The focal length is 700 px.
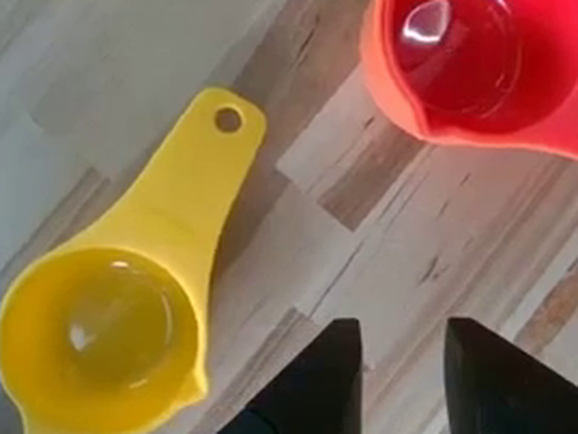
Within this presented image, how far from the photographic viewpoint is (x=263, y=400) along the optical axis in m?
0.076

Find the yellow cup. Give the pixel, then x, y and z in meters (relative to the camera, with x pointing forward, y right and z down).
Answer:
(106, 329), at (0.284, -0.072, 0.045)

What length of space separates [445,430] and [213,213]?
147mm

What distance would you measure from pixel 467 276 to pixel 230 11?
15.2cm

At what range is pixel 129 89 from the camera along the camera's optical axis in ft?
0.945

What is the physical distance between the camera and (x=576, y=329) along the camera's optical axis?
31.1cm

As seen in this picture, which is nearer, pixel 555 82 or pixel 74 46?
pixel 555 82

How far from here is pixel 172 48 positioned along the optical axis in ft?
0.949

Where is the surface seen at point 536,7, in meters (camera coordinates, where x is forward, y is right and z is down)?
(0.260, 0.095, -0.080)

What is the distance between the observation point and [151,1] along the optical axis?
288 mm

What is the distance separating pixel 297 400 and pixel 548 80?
8.52 inches

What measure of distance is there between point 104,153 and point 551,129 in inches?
6.83

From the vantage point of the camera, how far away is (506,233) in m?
0.306

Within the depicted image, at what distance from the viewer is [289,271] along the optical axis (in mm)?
297

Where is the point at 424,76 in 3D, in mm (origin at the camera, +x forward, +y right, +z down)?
(289, 57, -59)

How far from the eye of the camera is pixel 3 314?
0.807ft
